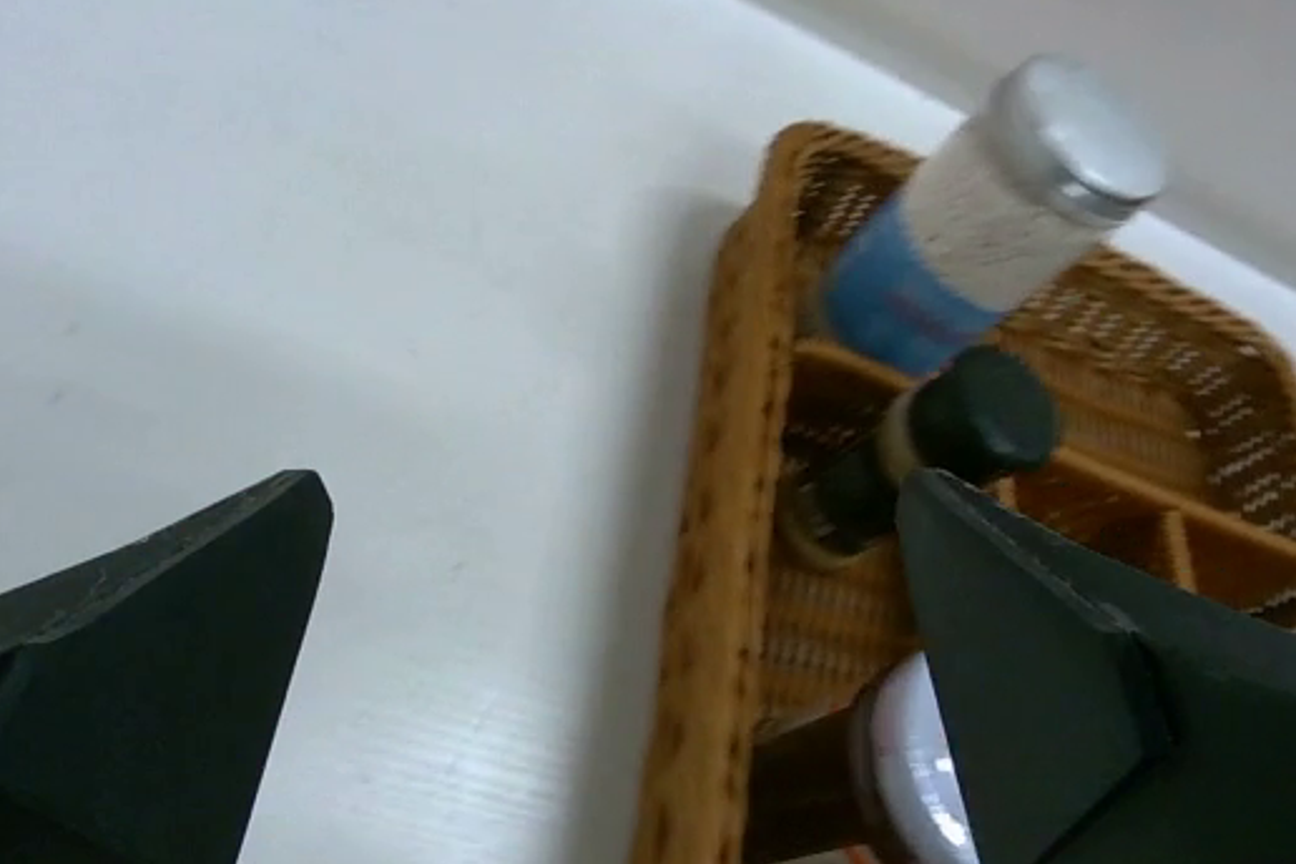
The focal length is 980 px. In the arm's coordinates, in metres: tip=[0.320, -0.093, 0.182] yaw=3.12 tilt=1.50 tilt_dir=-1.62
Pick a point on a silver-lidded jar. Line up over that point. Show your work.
Silver-lidded jar: pixel (1041, 172)
Going straight down, the gripper lands at: (369, 756)
Offset right in the picture ≈ 0.141 m
Offset up in the picture ≈ 0.146 m
Picture right, in the arm's axes = (cos(yaw), sin(yaw)) = (cos(3.12), sin(3.12)) = (-1.000, 0.022)
Picture up, in the arm's axes = (-sin(yaw), cos(yaw)) = (-0.022, -1.000)
Move = offset right * picture right + offset up * picture up = 0.141 * (-1.000, 0.022) + 0.146 * (-0.022, -1.000) = (-0.144, -0.143) m
New position = tip + move = (0.320, -0.093) + (-0.144, -0.143) = (0.176, -0.236) m
Distance to move = sqrt((-0.144)^2 + (-0.143)^2) = 0.203 m
Lined up already (within 0.02 m)? 0.203 >= 0.02, so no
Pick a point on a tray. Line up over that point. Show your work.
Tray: pixel (1191, 470)
Going straight down, the gripper lands at: (369, 756)
Offset right in the picture ≈ 0.366 m
Offset up in the picture ≈ 0.167 m
Picture right, in the arm's axes = (cos(yaw), sin(yaw)) = (cos(3.12), sin(3.12)) = (-1.000, 0.022)
Picture up, in the arm's axes = (-sin(yaw), cos(yaw)) = (-0.022, -1.000)
Move = offset right * picture right + offset up * picture up = 0.366 * (-1.000, 0.022) + 0.167 * (-0.022, -1.000) = (-0.370, -0.159) m
New position = tip + move = (0.320, -0.093) + (-0.370, -0.159) = (-0.050, -0.252) m
Distance to move = sqrt((-0.370)^2 + (-0.159)^2) = 0.403 m
Lined up already (within 0.02 m)? 0.403 >= 0.02, so no
